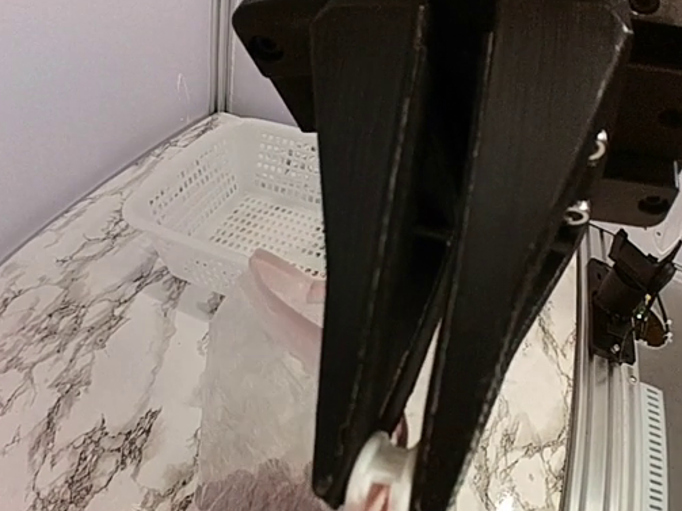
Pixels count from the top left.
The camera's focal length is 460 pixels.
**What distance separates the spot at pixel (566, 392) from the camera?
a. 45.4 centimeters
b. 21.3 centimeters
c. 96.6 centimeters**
a

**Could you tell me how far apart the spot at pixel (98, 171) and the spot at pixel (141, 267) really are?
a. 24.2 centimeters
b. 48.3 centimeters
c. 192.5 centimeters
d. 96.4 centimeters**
a

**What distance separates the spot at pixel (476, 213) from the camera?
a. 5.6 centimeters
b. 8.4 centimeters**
a

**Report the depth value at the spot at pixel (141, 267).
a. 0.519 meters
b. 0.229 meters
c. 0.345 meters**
a

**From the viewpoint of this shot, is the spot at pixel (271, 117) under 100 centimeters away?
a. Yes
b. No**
a

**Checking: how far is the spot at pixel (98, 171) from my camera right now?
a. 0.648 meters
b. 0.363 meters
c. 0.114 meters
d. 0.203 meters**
a

